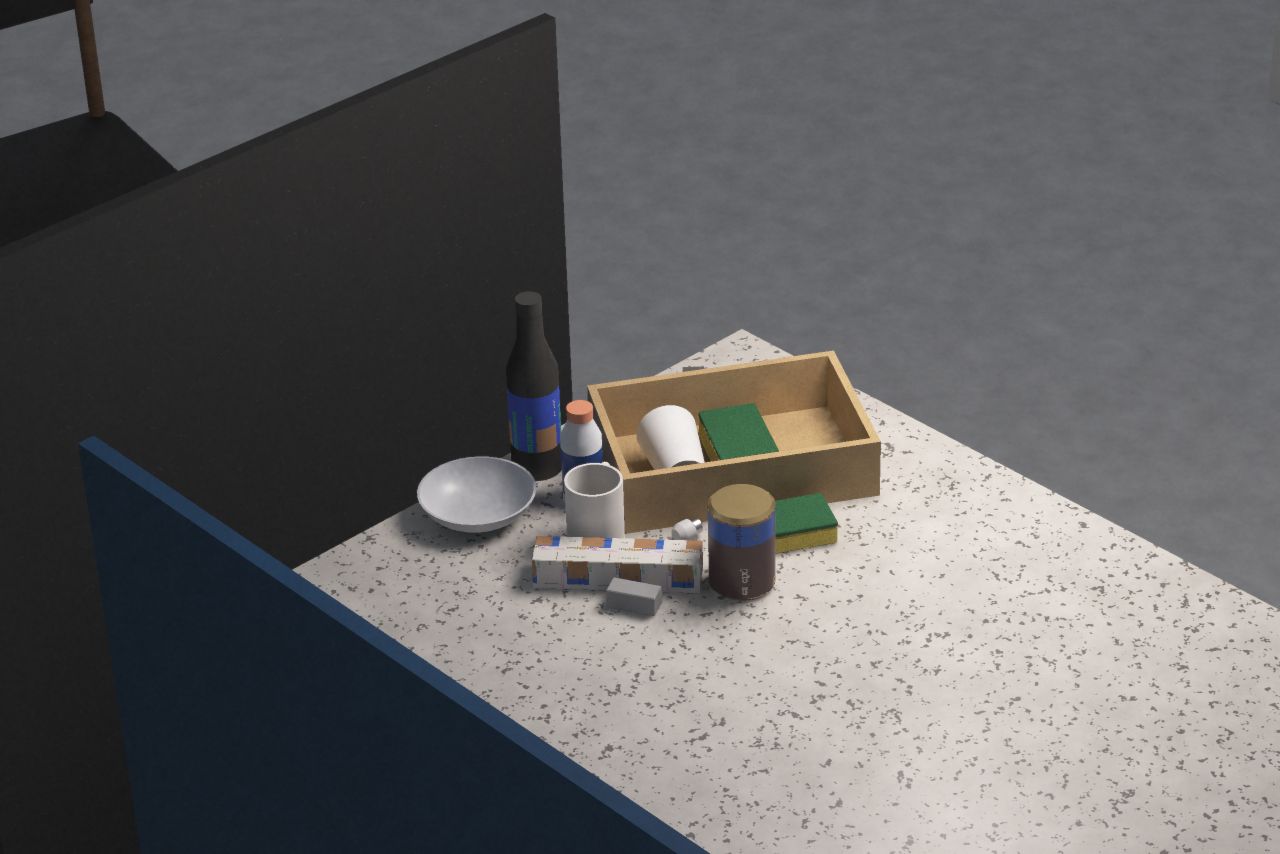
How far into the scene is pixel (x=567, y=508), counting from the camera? ~3.40 m
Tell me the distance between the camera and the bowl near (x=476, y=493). ~3.52 m
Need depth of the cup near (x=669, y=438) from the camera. ~3.50 m
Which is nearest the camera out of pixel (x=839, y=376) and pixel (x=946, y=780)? Pixel (x=946, y=780)
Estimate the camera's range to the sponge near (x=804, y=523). ~3.42 m
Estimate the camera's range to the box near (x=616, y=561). ~3.35 m
